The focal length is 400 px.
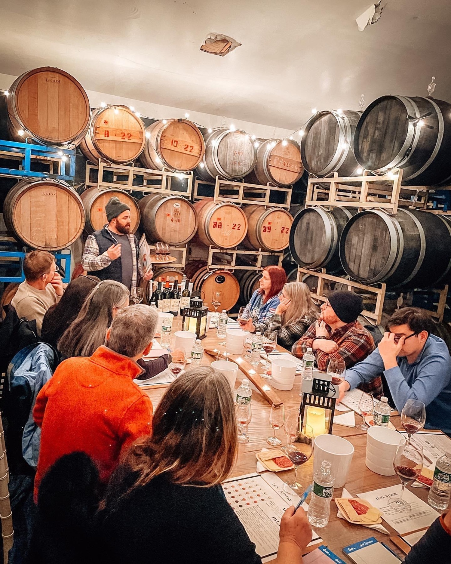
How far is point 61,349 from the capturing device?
2400mm

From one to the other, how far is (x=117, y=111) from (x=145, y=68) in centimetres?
63

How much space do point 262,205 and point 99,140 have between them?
269cm

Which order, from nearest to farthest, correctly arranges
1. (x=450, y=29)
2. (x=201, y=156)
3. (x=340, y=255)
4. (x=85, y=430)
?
(x=85, y=430), (x=450, y=29), (x=340, y=255), (x=201, y=156)

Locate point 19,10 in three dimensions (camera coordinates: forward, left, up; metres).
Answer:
(3.81, 1.94, 2.56)

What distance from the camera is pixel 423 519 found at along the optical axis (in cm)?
150

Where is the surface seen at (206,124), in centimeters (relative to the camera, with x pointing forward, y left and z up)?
(693, 33, 270)

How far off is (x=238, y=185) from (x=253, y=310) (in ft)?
9.31

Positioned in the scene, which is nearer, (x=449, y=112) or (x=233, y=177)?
(x=449, y=112)

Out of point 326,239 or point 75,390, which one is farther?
point 326,239

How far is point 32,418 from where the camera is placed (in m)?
1.98

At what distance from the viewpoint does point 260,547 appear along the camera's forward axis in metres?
1.30

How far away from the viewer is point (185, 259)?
21.7 ft

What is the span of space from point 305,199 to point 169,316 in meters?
5.00

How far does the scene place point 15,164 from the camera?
205 inches

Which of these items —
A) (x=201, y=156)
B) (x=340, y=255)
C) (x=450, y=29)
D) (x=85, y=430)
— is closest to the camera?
(x=85, y=430)

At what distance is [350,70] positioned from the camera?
15.1ft

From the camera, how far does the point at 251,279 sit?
681cm

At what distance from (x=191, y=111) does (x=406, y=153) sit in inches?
158

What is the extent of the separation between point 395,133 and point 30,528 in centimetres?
423

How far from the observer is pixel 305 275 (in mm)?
5770

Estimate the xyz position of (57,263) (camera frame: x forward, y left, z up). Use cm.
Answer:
(487, 203, 22)
